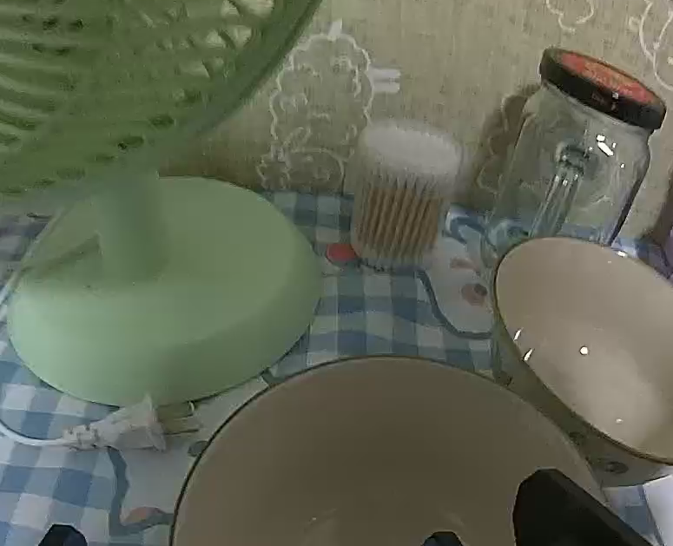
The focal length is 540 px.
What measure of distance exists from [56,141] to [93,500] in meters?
0.145

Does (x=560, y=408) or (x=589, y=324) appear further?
(x=589, y=324)

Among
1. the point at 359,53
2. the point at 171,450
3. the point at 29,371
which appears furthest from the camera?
the point at 359,53

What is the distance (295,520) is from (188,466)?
0.071m

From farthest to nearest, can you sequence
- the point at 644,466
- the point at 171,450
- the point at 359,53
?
the point at 359,53, the point at 171,450, the point at 644,466

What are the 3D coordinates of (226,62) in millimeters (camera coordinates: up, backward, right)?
(52, -121, -24)

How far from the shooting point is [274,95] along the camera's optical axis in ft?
1.064

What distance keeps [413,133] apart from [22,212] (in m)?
0.214

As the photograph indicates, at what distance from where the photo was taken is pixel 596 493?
0.139m

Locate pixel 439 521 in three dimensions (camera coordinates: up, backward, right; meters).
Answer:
(-0.080, -0.161, 0.037)

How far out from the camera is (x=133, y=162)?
14.3cm

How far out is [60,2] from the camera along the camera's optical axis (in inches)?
3.34

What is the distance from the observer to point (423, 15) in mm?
291

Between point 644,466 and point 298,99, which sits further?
point 298,99

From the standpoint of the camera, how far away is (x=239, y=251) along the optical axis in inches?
11.02

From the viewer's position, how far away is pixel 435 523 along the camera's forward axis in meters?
0.161

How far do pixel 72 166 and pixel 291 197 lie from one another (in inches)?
9.05

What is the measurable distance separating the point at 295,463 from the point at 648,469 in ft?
0.413

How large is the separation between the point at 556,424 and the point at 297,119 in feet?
0.815

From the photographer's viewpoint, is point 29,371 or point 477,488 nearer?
point 477,488

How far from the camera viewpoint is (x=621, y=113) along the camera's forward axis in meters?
0.228

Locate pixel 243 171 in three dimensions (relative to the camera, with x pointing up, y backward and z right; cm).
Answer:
(7.0, -35.7, -6.1)

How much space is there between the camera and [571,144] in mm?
248
